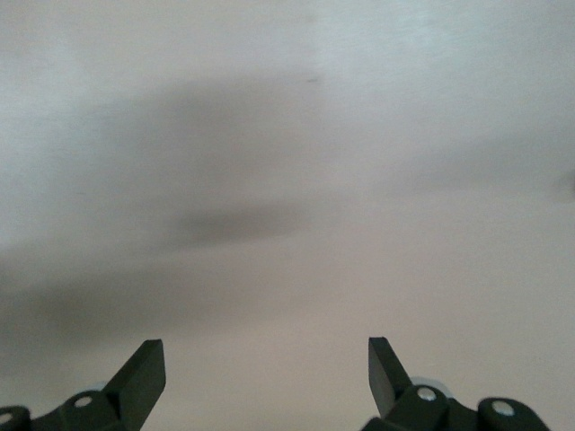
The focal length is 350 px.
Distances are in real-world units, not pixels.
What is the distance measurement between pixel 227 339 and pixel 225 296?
0.061 metres

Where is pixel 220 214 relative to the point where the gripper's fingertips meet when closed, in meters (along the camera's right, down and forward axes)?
(-0.058, -0.062, 0.180)

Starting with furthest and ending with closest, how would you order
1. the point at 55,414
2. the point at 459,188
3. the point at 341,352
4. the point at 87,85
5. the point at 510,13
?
the point at 341,352
the point at 459,188
the point at 87,85
the point at 510,13
the point at 55,414

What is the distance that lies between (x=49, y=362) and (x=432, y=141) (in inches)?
19.75

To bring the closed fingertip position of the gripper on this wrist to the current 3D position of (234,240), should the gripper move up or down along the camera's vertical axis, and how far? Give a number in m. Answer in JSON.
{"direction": "up", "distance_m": 0.036}

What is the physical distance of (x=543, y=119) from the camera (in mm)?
305

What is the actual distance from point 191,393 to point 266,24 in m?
0.427

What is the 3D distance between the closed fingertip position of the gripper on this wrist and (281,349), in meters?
0.266

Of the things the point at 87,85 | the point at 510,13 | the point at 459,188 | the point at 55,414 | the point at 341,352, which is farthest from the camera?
the point at 341,352

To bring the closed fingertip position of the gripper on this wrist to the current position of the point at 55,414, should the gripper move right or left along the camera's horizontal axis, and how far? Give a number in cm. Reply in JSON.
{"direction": "left", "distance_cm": 5.7}

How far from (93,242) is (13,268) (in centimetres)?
9.9

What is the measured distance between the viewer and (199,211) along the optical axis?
34.3cm

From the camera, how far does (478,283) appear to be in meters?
0.372

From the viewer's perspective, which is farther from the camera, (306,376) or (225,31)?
(306,376)

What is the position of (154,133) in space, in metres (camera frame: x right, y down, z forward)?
(-0.123, -0.076, 0.314)

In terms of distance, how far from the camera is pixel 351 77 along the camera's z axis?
11.56 inches

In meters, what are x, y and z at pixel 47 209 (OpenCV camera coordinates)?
(-0.242, -0.007, 0.344)

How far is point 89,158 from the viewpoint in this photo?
32.4 cm

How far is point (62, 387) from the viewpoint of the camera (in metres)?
0.438

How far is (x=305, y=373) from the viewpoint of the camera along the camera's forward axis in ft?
1.396

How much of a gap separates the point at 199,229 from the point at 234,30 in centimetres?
18.4

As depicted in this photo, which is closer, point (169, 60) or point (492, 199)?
point (169, 60)

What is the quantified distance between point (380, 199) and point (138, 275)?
0.265m

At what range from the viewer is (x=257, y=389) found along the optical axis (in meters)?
0.437

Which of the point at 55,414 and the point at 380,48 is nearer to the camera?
the point at 55,414

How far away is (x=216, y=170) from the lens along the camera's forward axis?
32.7 cm

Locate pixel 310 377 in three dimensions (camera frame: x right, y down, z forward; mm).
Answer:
(25, 199, 428)
